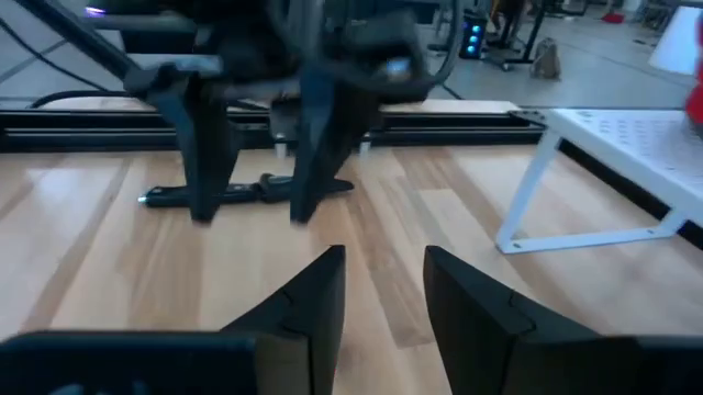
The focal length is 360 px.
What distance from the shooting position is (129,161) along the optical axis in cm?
39.3

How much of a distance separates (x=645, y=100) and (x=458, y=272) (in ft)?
15.81

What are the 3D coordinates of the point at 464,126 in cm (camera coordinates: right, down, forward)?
(17.0, -11.1, 53.8)

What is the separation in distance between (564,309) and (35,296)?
0.39m

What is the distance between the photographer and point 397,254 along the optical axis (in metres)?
0.32

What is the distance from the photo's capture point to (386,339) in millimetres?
247

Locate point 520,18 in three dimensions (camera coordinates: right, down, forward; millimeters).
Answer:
(2135, -2306, 4477)

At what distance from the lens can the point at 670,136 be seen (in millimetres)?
242

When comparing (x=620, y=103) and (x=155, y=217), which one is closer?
(x=155, y=217)

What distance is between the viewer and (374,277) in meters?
0.29

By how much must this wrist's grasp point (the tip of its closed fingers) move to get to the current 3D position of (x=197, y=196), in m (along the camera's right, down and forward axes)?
(-0.095, -0.020, 0.087)

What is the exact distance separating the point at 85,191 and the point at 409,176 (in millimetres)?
340

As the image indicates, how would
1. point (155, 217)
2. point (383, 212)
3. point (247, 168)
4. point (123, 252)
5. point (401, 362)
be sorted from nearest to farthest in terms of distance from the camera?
point (401, 362) → point (123, 252) → point (155, 217) → point (383, 212) → point (247, 168)

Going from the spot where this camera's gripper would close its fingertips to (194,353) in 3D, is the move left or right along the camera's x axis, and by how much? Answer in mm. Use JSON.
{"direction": "left", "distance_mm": 26}

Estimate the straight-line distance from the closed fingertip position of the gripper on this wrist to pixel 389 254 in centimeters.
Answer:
21.2

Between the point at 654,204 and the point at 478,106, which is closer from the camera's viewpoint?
the point at 654,204

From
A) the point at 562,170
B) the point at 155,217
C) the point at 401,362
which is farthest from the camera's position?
the point at 562,170

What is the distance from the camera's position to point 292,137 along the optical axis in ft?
1.41

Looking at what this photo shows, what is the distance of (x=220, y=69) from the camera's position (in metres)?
0.20

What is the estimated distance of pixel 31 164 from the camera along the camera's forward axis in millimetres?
369

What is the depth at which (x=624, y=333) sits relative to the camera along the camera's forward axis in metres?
0.27

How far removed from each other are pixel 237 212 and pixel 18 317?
0.17 metres

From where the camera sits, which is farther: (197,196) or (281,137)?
(281,137)

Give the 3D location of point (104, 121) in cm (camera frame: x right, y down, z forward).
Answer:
(-30.4, -9.7, 43.6)

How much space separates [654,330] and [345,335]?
0.801ft

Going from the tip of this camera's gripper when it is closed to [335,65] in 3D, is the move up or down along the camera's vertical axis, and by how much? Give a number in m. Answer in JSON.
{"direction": "up", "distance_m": 0.079}

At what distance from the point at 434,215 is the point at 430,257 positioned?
28.0cm
